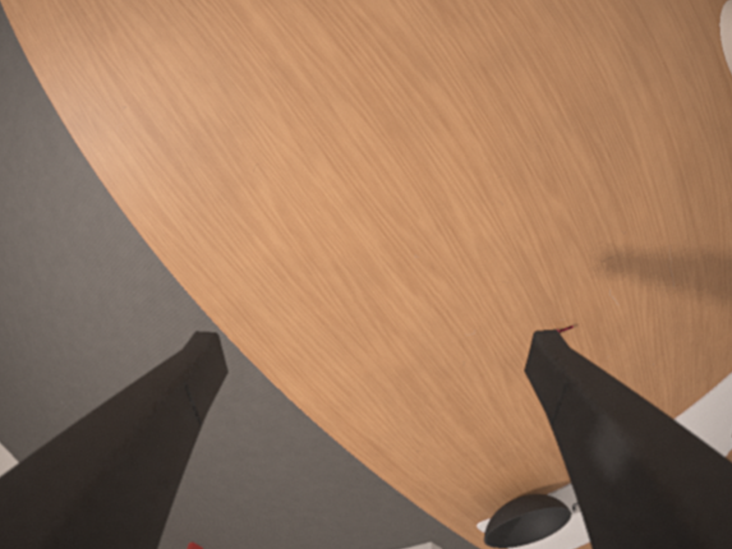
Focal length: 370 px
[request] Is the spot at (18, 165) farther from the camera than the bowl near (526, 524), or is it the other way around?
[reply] The spot at (18, 165), it's more distant.
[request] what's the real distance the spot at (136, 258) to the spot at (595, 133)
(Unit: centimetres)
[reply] Looks like 132.5cm.
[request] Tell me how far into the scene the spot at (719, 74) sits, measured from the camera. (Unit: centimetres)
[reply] The spot at (719, 74) sits about 16.3cm away.
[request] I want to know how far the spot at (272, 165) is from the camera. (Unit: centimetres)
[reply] That's 22.2cm.
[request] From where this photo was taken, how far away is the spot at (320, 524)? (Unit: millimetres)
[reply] The depth is 1785mm.
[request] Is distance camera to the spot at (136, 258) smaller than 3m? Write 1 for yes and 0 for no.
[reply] 1
